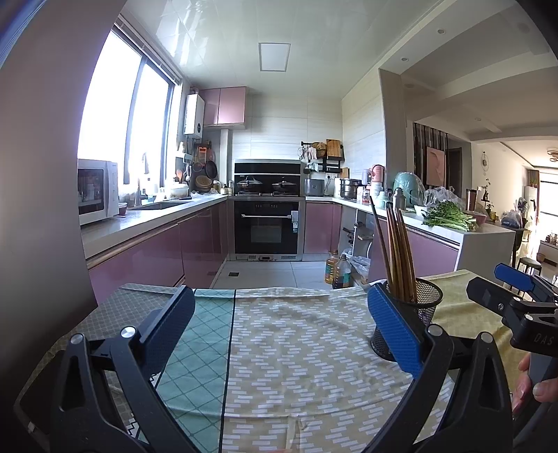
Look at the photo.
How far does the patterned cloth at (x=296, y=348) lie from the point of view of this shot? Answer in centimetres. Round it. Spell it out. -> twenty-seven centimetres
Using depth, how far is the surface at (x=336, y=198) from the chopsticks at (x=397, y=254)? Answer in centimetres. Round it. Spell it out. -> two hundred twenty-five centimetres
Need to know the nearer one: the cup at (x=423, y=313) or the surface at (x=135, y=122). -> the cup at (x=423, y=313)
Estimate the camera's range to the surface at (x=450, y=127). Answer in centimetres. Round it. Spell it out. -> two hundred eighty-two centimetres
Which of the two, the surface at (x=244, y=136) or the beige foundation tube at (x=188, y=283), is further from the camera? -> not visible
